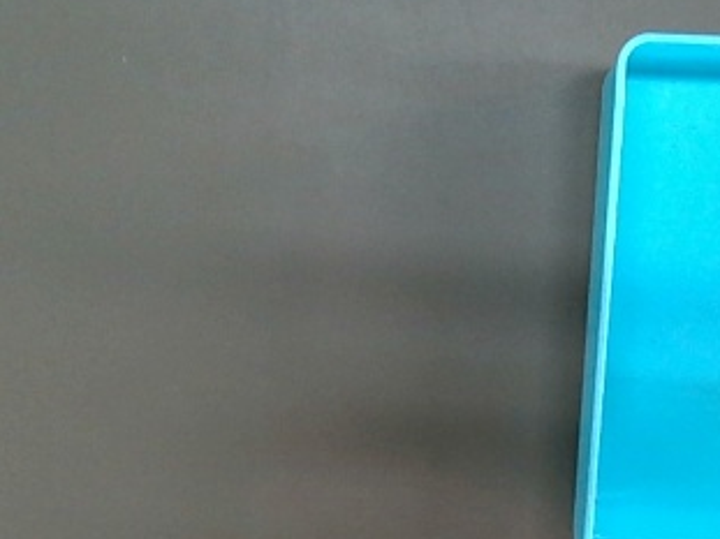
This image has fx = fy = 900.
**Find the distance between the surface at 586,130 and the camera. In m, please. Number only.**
0.535

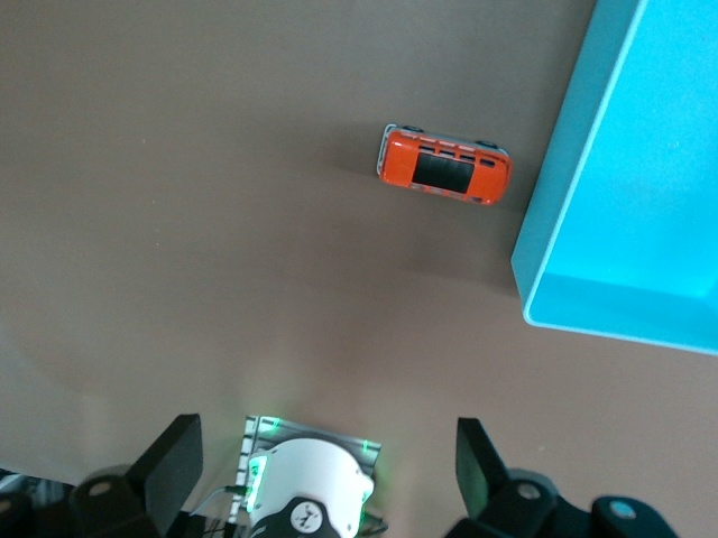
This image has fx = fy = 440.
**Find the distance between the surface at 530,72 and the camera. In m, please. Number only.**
0.393

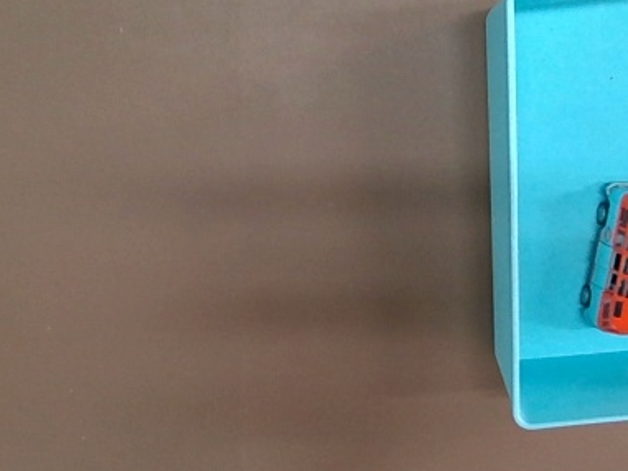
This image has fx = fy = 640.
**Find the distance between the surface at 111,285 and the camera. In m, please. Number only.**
0.571

